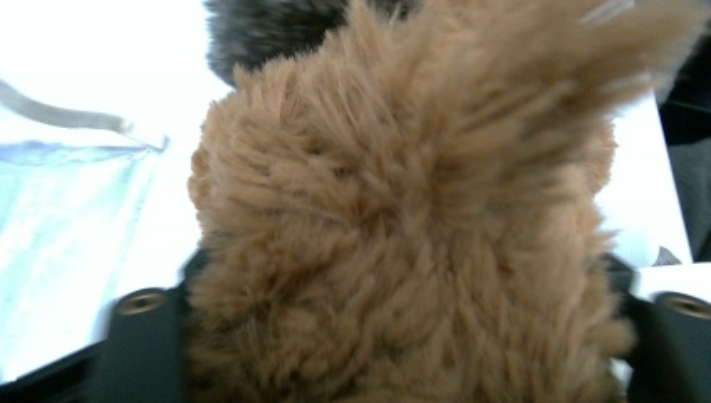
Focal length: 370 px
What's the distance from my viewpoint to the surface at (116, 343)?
2.5 in, roughly.

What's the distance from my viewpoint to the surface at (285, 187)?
3.1 in, roughly.

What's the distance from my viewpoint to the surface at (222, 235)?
3.2 in, roughly.

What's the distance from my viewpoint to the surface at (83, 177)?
9.5 in, roughly.

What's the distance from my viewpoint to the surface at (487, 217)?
2.9 in, roughly.

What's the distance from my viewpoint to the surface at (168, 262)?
8.2 in, roughly.

